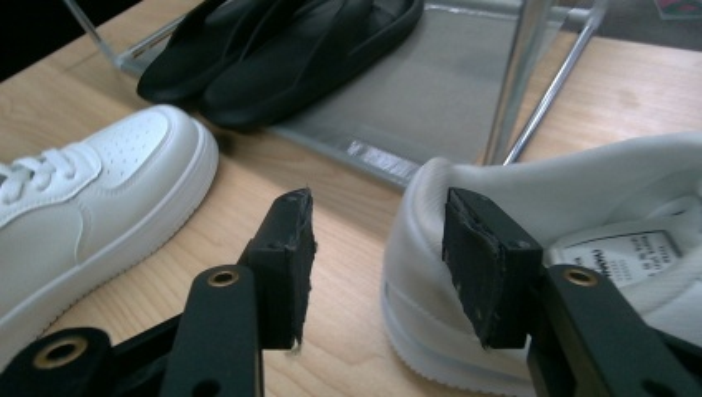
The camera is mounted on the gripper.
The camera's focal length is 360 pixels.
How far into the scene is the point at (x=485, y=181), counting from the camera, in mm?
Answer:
169 mm
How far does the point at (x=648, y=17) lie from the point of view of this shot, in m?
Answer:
0.338 m
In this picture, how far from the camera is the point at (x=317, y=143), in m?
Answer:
0.297 m
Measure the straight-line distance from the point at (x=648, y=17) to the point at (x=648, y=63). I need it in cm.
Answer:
7.6 cm
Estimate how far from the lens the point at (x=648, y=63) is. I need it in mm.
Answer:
300 mm
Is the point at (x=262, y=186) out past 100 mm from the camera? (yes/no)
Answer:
yes
